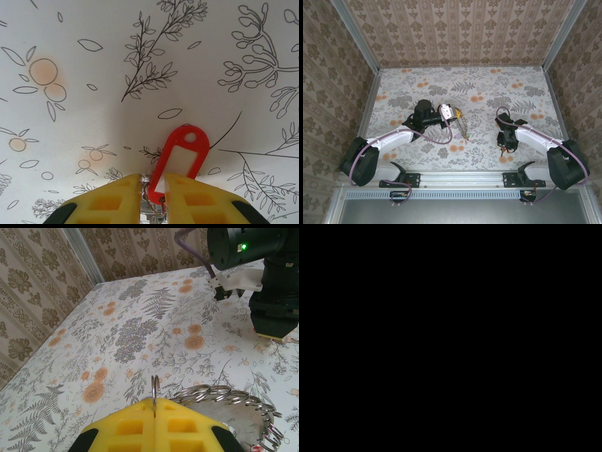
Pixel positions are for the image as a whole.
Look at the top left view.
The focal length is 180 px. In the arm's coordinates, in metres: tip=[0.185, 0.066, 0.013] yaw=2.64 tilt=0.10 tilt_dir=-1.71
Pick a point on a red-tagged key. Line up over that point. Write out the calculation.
Red-tagged key: pixel (180, 156)
Spot straight below the gripper: (153, 177)
Gap right in the image ≈ 0.014 m
Gap up in the image ≈ 0.012 m
Image right, in the arm's axes = (cos(yaw), sin(yaw)) = (cos(2.64), sin(2.64)) = (-0.877, 0.481)
Image up, in the arm's axes = (-sin(yaw), cos(yaw)) = (-0.481, -0.877)
Move = gap right × image right + gap up × image up = 0.014 × (-0.877, 0.481) + 0.012 × (-0.481, -0.877) = (-0.018, -0.004) m
Goal = tip + move = (0.185, 0.066) + (-0.018, -0.004) = (0.167, 0.062) m
Length of the move = √((-0.018)² + (-0.004)²) = 0.018 m
Lined up before the move (within 0.02 m)? 0.018 < 0.02, so yes
